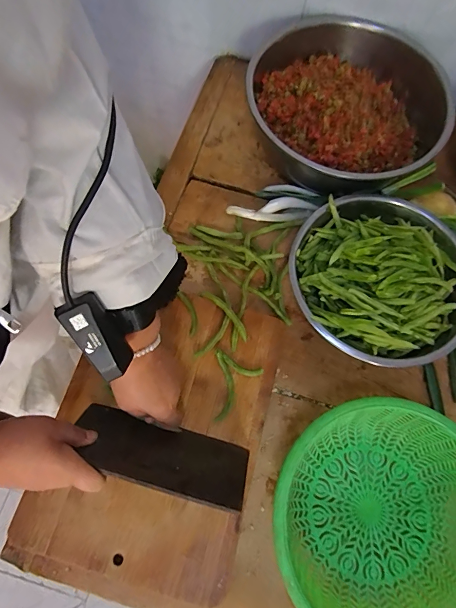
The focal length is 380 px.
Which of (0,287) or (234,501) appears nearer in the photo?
(0,287)

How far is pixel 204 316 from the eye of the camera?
1.585 feet

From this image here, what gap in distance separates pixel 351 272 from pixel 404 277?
58 millimetres

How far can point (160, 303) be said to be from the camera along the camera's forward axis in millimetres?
333

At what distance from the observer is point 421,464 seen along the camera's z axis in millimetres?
439

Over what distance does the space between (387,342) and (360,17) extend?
49.8 cm

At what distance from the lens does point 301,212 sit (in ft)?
1.769

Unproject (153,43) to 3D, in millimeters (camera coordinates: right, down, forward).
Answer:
(-139, -489, 700)

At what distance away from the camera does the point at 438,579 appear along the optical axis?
40.4cm

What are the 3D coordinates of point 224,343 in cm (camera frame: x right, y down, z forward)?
(-0.5, 4.9, 46.9)

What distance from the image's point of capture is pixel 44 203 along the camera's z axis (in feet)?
0.846

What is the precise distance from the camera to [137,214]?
0.959 ft

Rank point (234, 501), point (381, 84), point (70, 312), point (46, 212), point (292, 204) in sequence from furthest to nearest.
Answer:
point (381, 84)
point (292, 204)
point (234, 501)
point (70, 312)
point (46, 212)

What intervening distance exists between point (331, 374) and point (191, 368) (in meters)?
0.177

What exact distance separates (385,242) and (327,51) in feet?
1.170

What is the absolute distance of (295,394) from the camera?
47.1cm

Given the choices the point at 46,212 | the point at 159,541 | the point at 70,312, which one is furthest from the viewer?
the point at 159,541

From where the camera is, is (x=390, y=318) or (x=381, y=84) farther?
(x=381, y=84)

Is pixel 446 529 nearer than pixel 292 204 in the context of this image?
Yes

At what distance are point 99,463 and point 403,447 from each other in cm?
33.9

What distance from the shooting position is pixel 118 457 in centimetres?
36.7

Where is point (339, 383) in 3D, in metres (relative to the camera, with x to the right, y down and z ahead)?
(0.140, 0.100, 0.474)

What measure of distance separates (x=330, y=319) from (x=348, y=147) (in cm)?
25.9
